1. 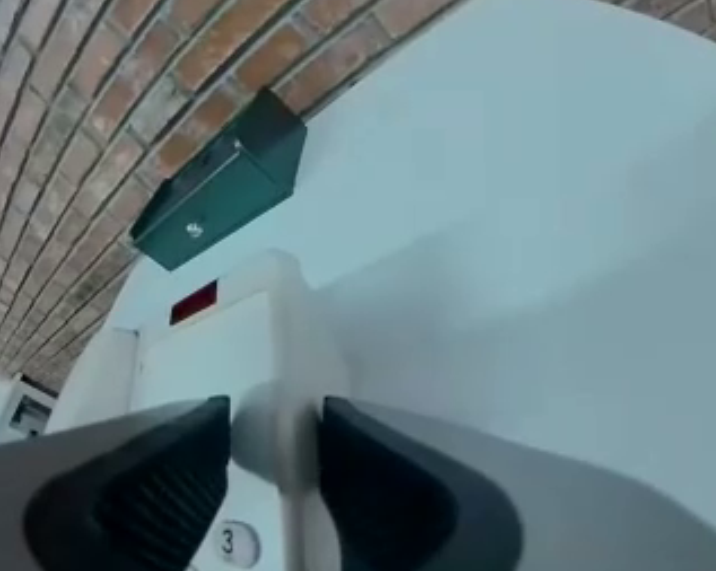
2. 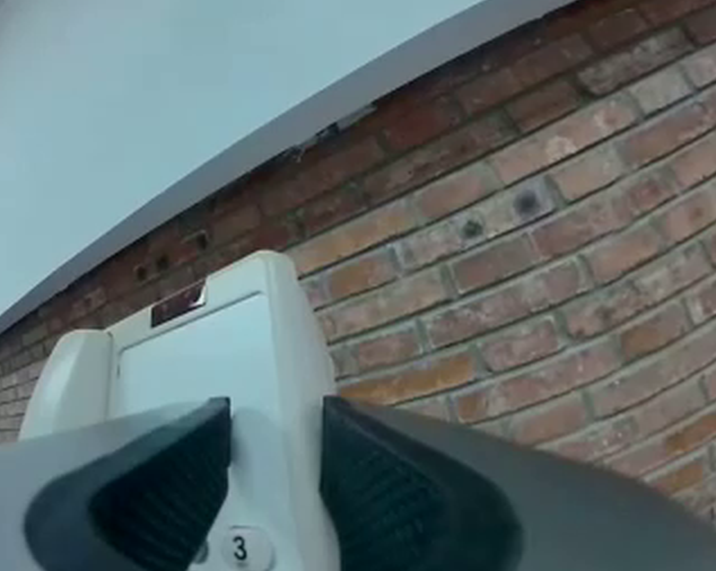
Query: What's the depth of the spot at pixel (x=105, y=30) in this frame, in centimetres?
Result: 51.3 centimetres.
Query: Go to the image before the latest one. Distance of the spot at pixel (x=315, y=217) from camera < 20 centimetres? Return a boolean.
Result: False
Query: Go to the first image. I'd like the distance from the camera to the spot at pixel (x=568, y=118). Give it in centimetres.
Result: 17.6 centimetres.
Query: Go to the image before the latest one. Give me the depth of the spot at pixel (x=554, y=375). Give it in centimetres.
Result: 13.0 centimetres.
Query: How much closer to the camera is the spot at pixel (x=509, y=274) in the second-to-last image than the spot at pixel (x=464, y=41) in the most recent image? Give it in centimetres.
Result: 24.5 centimetres.
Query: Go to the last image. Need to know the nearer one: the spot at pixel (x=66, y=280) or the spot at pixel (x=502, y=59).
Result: The spot at pixel (x=502, y=59).
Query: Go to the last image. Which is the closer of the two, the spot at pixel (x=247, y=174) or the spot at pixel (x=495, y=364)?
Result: The spot at pixel (x=495, y=364).
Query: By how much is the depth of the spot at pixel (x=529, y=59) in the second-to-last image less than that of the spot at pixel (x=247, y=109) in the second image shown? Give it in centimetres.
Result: 20.5 centimetres.
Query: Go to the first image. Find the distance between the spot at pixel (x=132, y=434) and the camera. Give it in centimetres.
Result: 7.1 centimetres.
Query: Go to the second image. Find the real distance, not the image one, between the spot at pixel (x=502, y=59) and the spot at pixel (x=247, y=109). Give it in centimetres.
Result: 40.2 centimetres.
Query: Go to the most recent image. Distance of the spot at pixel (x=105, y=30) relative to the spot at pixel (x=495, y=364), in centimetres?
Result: 104.1 centimetres.
